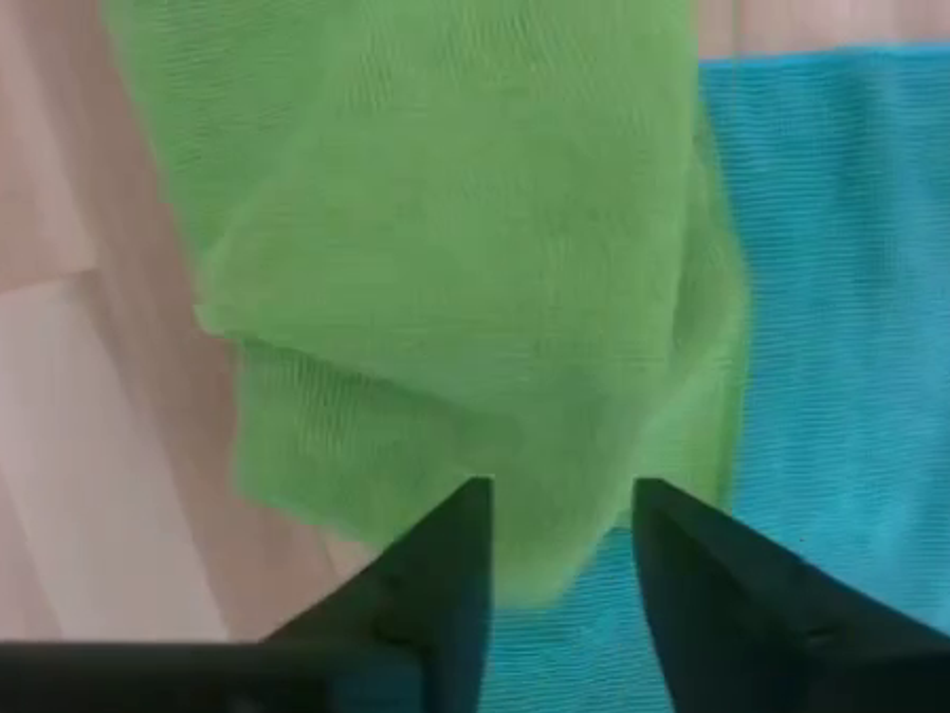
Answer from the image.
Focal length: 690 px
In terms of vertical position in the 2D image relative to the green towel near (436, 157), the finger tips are further down.
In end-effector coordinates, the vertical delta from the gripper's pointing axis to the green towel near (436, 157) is 2 inches up.
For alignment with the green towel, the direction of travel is left.
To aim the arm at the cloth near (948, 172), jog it 5 inches right and 2 inches up.
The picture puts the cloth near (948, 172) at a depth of 8 inches.
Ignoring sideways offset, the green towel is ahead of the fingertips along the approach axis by 3 inches.
